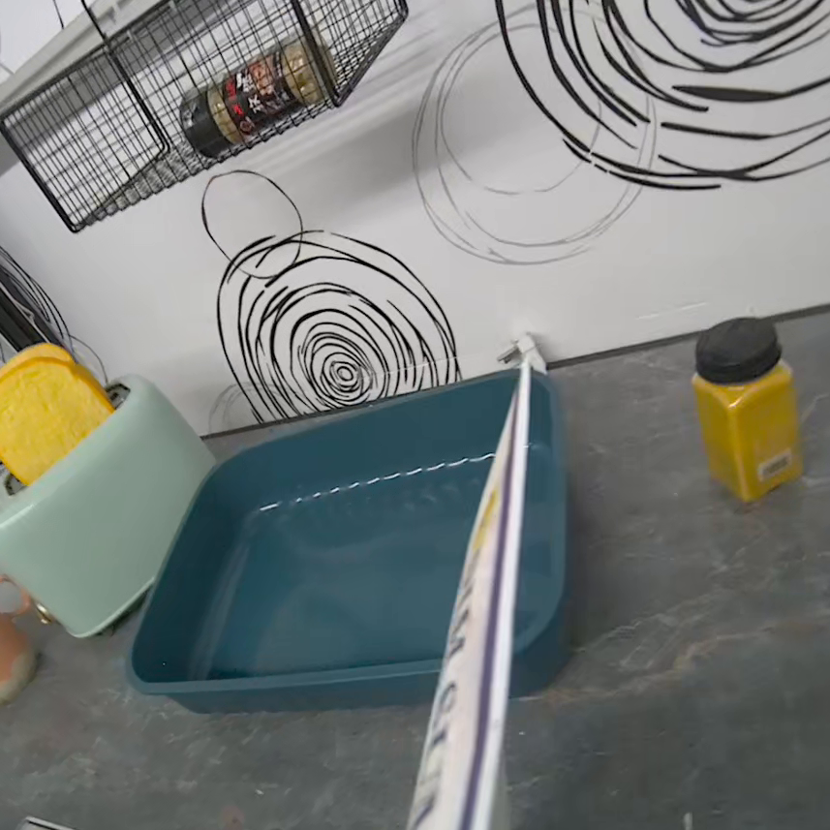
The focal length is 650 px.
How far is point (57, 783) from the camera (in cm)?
57.2
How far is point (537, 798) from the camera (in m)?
0.37
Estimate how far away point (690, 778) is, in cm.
33.7
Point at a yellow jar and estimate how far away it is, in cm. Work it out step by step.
Pixel: (743, 390)
Endpoints: (733, 319), (760, 496)
Size in pixels = sqrt((760 - 733)^2 + (496 - 319)^2) = 179 px
True size: about 10.9 cm
Depth = focal length * true size / size in pixels = 650 * 10.9 / 179 = 39.6 cm
